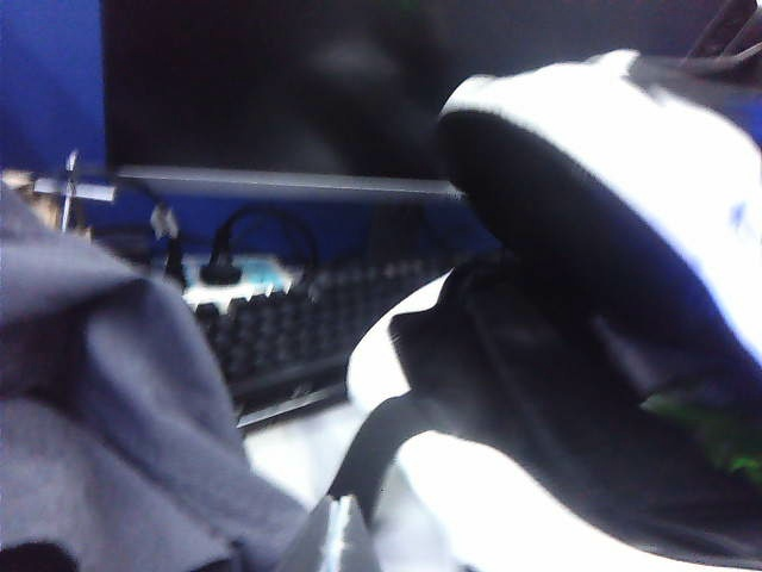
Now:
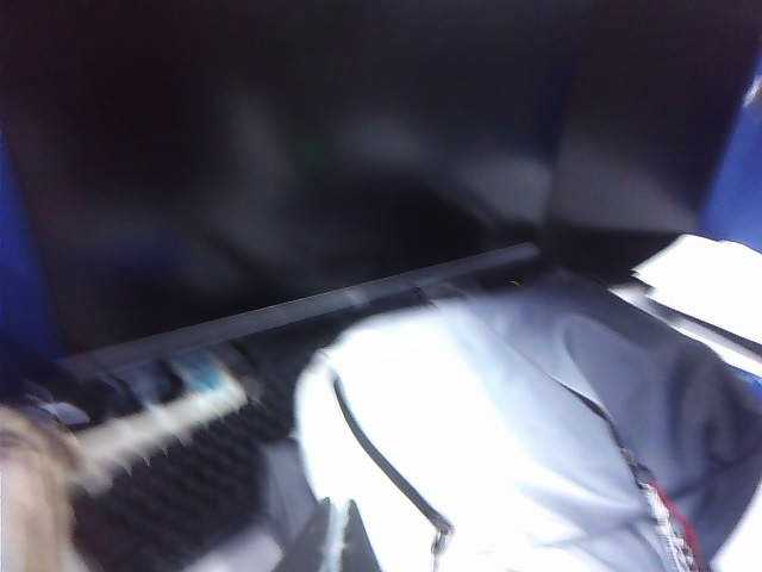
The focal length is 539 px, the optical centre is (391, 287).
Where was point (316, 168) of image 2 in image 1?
out of view
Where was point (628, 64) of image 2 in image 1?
out of view
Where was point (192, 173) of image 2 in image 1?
out of view
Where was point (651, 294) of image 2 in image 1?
out of view
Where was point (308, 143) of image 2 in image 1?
out of view
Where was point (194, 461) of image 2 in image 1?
[243, 327]
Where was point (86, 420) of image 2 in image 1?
hidden
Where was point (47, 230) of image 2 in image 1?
out of view
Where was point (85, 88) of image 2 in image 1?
out of view
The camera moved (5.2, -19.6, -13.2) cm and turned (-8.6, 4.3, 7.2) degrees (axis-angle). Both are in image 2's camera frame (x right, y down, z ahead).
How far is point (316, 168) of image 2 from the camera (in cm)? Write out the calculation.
Same point in image 1: out of view, so can't triangulate
Depth by eye ≈ 54.9 cm
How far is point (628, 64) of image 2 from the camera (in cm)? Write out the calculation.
Same point in image 1: out of view, so can't triangulate
Depth by eye ≈ 71.1 cm
